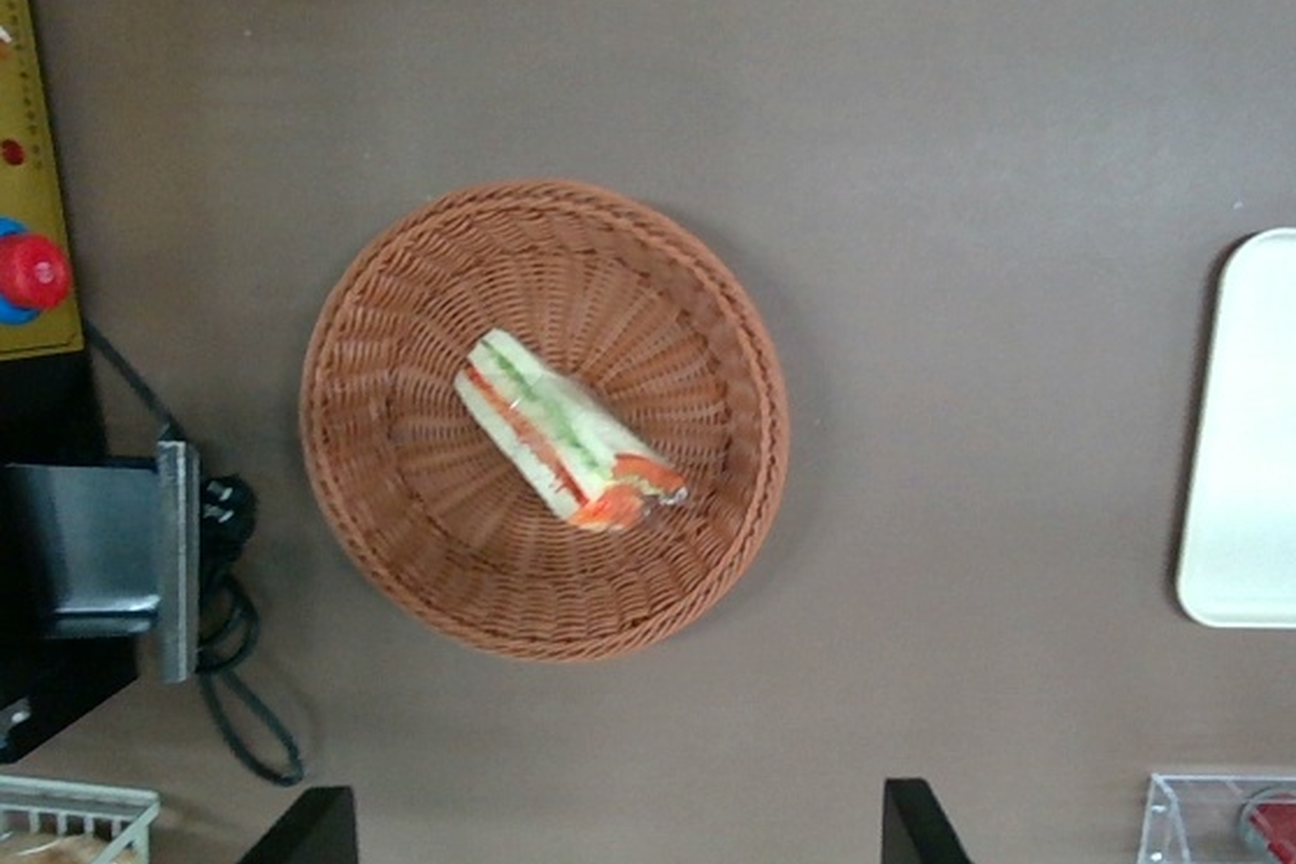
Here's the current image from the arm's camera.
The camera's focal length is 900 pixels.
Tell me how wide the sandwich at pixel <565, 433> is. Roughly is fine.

~58 millimeters

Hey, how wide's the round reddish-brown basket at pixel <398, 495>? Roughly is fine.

~291 millimeters

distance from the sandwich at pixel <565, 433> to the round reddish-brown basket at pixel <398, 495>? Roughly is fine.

~161 millimeters

